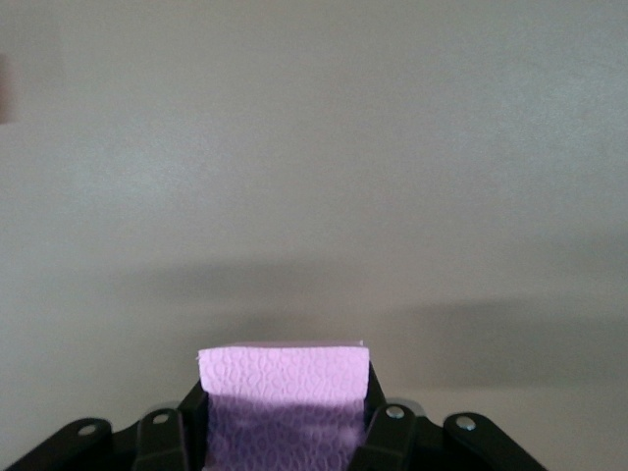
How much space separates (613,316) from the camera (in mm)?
273

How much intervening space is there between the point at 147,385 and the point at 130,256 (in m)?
0.123

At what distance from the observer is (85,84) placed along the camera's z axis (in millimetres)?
332

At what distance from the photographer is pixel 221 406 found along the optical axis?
126 mm

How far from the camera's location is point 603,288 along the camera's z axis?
27.3 centimetres

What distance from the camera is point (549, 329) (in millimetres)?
283

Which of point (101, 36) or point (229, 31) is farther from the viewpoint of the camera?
point (101, 36)

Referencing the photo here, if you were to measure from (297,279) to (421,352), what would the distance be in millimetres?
115

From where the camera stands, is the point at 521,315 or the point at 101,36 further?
the point at 101,36

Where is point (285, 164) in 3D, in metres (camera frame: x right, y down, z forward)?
(-0.025, -0.058, 0.306)

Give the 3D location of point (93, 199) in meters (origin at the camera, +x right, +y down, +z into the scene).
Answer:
(-0.203, -0.034, 0.344)

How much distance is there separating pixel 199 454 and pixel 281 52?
277 millimetres

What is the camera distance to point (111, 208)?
13.44 inches

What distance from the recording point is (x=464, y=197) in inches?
11.16

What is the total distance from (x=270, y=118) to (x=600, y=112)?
0.780ft

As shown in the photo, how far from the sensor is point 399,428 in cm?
10.6

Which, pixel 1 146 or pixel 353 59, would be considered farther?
pixel 1 146

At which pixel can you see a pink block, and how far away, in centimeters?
(285, 378), 12.5 centimeters
